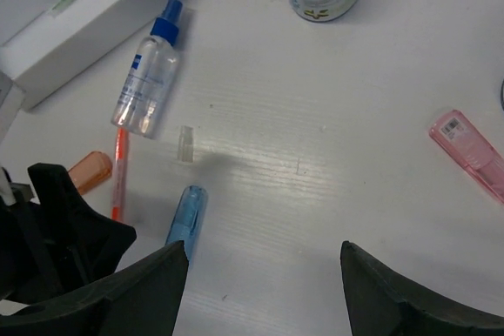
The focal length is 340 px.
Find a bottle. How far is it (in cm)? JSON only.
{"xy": [141, 102], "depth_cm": 31.6}
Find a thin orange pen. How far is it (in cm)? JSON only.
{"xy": [122, 143], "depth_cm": 33.8}
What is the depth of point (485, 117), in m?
0.265
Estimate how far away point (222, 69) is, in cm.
31.8
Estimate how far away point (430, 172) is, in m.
0.274
